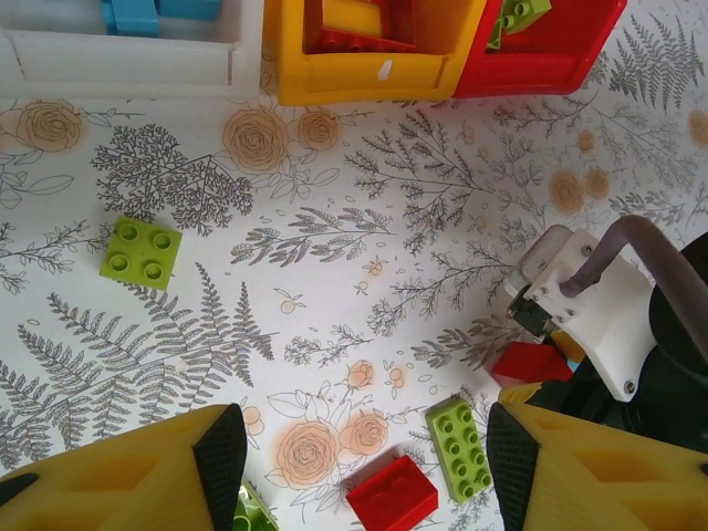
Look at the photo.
### Pushed sideways the short way to the frame's border, which border does the white bin at 58,52 hit, left or right?
left

### Which direction, right or left, in the camera's frame, would you tell someone to slide the gripper so it sits level with the green brick at 450,423 side to side?
right

